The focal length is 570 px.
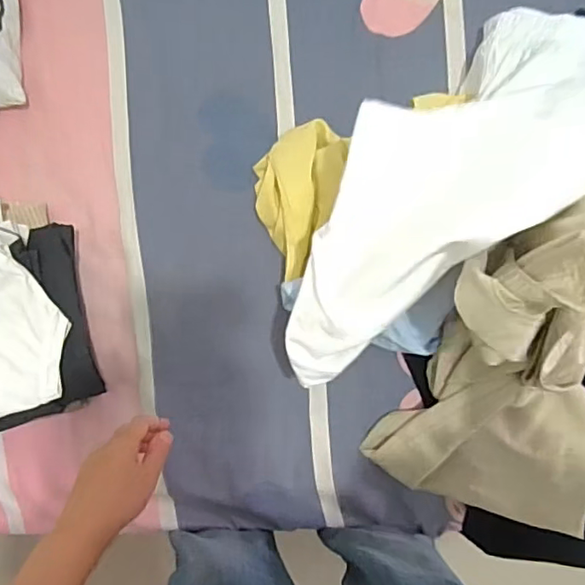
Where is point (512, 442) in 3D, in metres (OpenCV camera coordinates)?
(0.267, 0.186, 0.726)

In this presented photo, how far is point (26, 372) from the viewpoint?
664mm

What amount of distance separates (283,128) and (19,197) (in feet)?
1.317

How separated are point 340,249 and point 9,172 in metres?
0.533

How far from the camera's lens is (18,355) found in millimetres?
668

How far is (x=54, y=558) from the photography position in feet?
1.304

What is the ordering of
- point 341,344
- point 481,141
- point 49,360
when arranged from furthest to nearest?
point 49,360
point 341,344
point 481,141

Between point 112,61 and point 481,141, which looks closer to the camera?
point 481,141

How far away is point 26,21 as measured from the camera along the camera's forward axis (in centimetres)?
82.7

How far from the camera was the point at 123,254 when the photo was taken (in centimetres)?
81.2

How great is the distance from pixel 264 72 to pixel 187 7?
5.81 inches

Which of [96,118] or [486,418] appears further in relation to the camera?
[96,118]

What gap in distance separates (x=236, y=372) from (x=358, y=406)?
0.582 feet

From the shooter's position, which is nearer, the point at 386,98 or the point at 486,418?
the point at 486,418

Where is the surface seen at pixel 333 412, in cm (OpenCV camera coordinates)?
(5.2, 16.7, 79.2)

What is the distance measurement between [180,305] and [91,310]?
13.3cm

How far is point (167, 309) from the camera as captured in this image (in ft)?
2.649

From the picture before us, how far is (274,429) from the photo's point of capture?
80.6 centimetres

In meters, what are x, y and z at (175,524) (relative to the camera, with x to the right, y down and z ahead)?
(-0.175, 0.341, 0.812)

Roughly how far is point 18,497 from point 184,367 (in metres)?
0.329

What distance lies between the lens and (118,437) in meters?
0.489

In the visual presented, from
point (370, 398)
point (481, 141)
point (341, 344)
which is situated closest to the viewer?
point (481, 141)

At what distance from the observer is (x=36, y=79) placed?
0.820 meters
